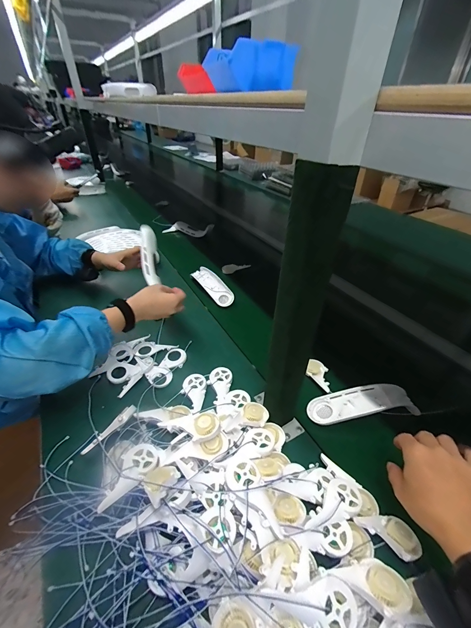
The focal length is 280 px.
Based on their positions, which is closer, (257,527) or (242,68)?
(257,527)

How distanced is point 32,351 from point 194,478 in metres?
0.306

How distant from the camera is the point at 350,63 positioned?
19.5 centimetres

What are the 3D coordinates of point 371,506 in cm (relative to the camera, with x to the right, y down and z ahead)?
(18.1, 25.6, 36.9)

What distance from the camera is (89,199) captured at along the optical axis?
4.926 ft

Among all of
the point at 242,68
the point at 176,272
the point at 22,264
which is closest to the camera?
the point at 242,68

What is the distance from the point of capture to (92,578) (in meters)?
0.314

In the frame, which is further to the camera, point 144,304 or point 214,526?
point 144,304

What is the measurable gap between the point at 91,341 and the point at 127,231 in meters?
0.693

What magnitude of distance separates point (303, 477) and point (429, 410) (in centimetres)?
29.9

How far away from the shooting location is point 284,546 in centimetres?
31.0

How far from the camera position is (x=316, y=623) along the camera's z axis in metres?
0.258

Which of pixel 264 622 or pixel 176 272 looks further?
pixel 176 272

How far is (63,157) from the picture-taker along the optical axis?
2086mm

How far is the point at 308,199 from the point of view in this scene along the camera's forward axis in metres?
0.262

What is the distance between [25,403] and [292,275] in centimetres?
70.6

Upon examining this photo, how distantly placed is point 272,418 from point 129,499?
238 millimetres

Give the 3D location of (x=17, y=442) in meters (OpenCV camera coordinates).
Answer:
(-0.464, 0.275, 0.590)

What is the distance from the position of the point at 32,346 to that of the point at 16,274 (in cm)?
36.6

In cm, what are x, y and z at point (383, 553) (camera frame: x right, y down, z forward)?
(18.0, 29.1, 33.7)

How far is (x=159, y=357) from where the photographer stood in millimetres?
599

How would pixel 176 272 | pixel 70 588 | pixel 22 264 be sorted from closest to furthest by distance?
pixel 70 588 → pixel 22 264 → pixel 176 272

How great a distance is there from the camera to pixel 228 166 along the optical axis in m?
2.321
